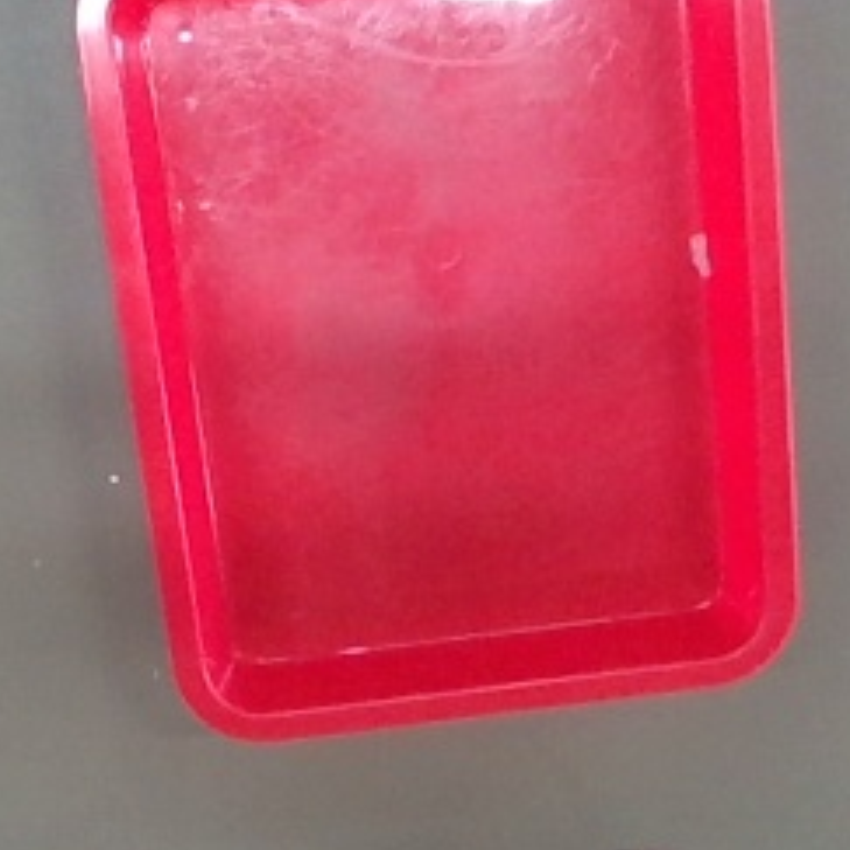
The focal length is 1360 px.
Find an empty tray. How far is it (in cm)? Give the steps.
Position in the image: (449, 351)
Edges: (125, 345), (781, 264)
Span in pixels = √((781 - 125)² + (345 - 264)²) = 661 px
Physical span ≈ 26.1 cm
Distance from the camera = focal length · physical span / span in pixels = 1360 · 26.1 / 661 = 53.7 cm
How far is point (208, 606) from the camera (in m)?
0.57
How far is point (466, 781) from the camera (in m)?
0.61
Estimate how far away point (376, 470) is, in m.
0.58
